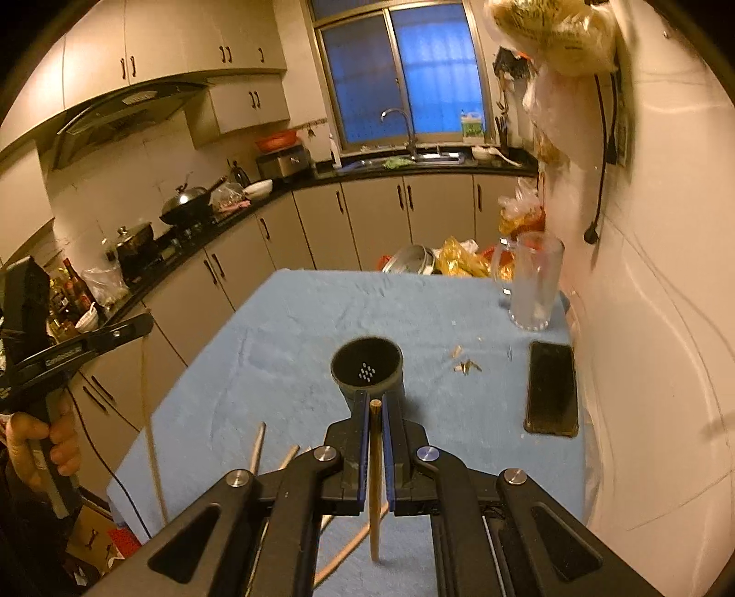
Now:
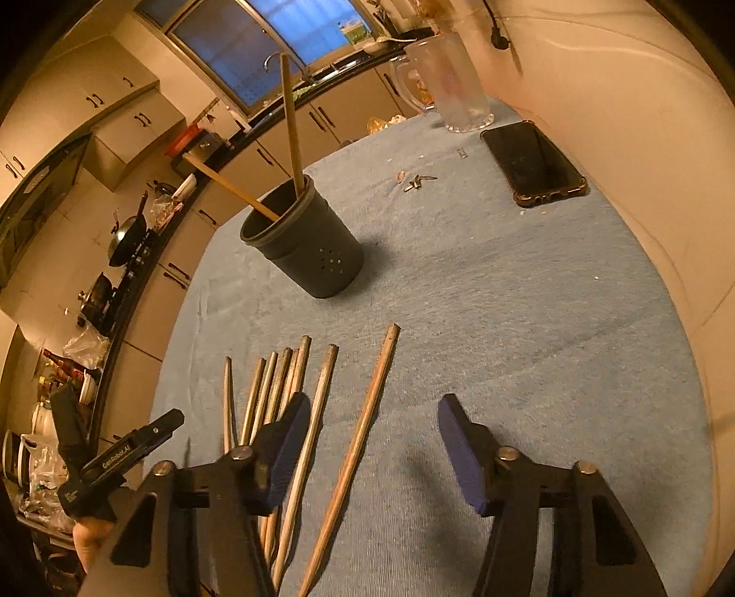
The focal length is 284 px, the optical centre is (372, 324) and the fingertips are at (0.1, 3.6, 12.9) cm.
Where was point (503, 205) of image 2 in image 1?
[514, 422]
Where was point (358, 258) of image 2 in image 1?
[399, 411]
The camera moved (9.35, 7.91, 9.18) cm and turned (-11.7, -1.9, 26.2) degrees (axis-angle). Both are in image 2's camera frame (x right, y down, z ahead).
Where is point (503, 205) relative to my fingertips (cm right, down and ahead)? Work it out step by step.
In image 1: (514, 422)
Lens distortion: too large to triangulate
Estimated depth ≈ 22.7 cm
Right of the camera ≈ 12.2 cm
Down from the camera ≈ -11.2 cm
Offset = (right, down, depth) - fingertips = (12.2, -11.2, 22.7) - (0.1, 3.6, 12.9) = (12.1, -14.8, 9.8) cm
Between the fingers? no
